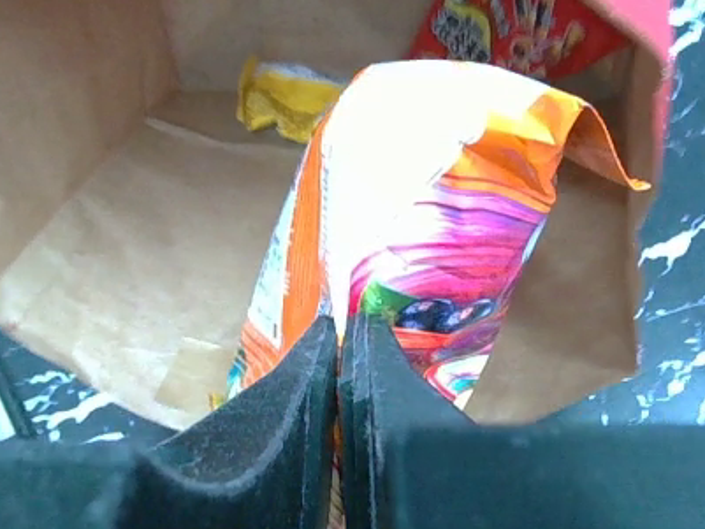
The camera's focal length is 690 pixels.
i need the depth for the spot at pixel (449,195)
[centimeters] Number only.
15.2
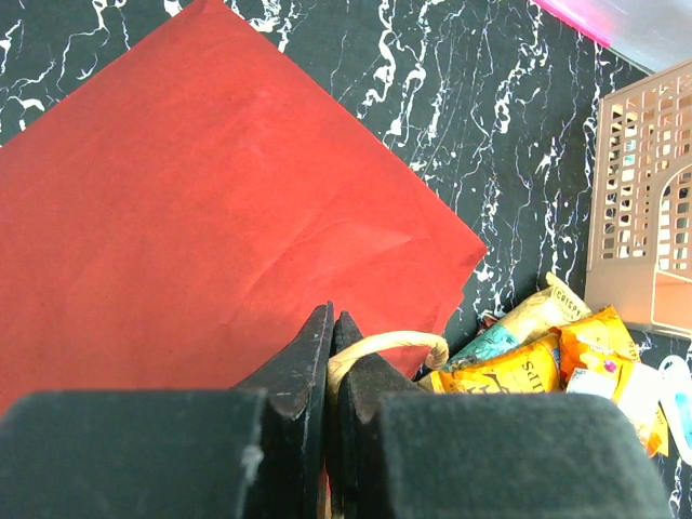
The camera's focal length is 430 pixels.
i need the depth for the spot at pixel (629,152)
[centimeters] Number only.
54.9
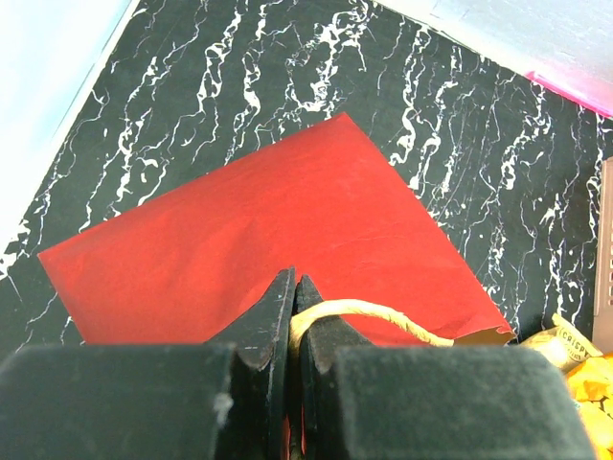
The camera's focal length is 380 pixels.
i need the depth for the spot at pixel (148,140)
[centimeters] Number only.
44.3
